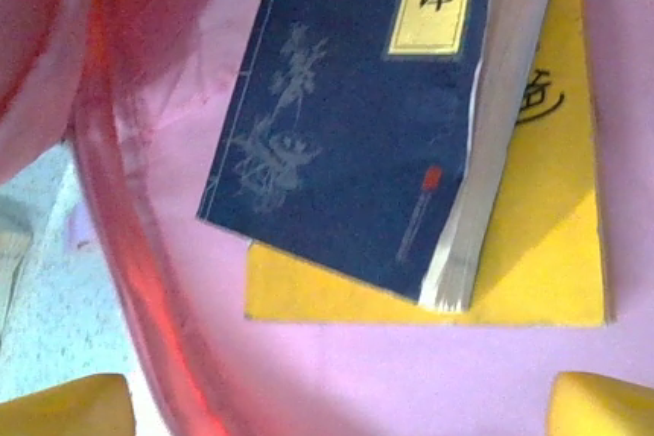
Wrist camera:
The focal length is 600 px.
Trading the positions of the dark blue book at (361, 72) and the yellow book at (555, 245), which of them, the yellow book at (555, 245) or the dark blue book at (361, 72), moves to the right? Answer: The dark blue book.
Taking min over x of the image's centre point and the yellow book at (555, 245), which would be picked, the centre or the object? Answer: The centre.
